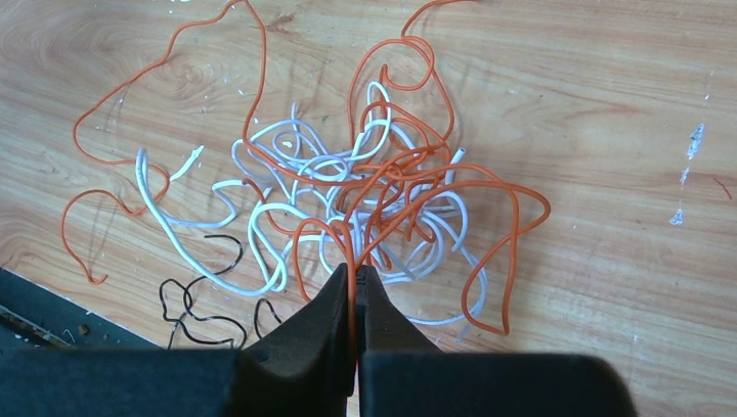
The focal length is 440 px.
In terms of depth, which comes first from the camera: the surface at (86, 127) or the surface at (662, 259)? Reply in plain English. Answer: The nearer one is the surface at (662, 259).
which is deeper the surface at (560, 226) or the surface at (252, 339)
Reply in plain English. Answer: I'd go with the surface at (252, 339).
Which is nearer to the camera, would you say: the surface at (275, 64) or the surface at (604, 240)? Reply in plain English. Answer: The surface at (604, 240) is in front.
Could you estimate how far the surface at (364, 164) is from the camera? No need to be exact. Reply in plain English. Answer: I'd say 22cm.
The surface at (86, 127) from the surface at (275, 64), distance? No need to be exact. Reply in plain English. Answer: 15cm or so.
